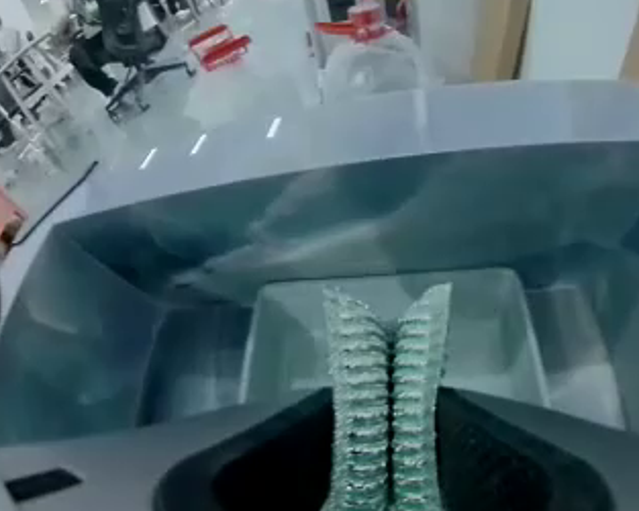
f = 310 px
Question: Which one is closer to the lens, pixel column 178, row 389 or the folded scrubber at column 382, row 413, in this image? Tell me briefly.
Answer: The folded scrubber at column 382, row 413 is the nearer one.

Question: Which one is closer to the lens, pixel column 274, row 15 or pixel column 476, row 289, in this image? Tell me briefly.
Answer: Pixel column 476, row 289 is the nearer one.

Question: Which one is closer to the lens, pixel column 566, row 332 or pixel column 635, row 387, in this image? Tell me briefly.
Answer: Pixel column 635, row 387 is the nearer one.

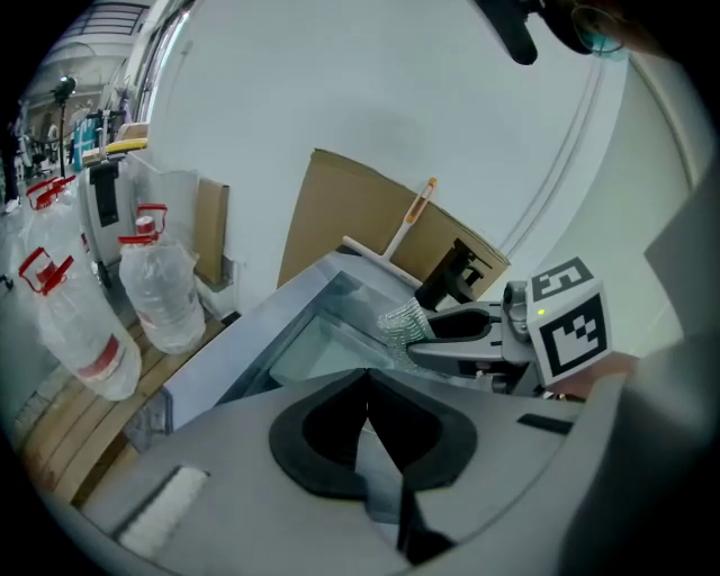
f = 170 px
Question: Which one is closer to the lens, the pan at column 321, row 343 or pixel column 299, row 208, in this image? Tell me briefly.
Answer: The pan at column 321, row 343 is the nearer one.

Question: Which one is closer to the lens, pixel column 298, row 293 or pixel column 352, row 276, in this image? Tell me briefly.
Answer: Pixel column 298, row 293 is the nearer one.

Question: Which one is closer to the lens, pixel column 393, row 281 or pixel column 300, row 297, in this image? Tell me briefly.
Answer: Pixel column 300, row 297 is the nearer one.

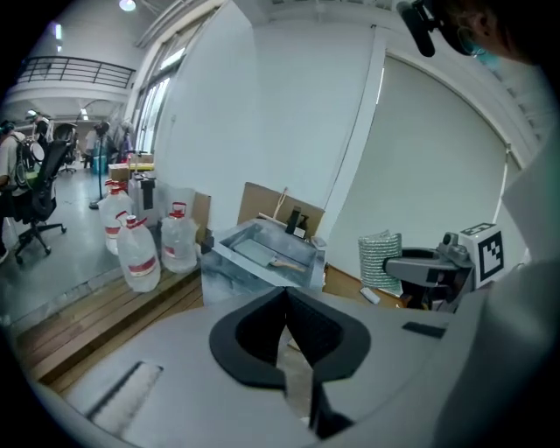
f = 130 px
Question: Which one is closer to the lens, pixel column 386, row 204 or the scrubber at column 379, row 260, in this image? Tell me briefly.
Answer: The scrubber at column 379, row 260 is the nearer one.

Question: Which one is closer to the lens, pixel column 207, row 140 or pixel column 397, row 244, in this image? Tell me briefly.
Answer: Pixel column 397, row 244 is the nearer one.

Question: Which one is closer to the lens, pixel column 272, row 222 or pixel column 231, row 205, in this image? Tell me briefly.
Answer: Pixel column 272, row 222 is the nearer one.

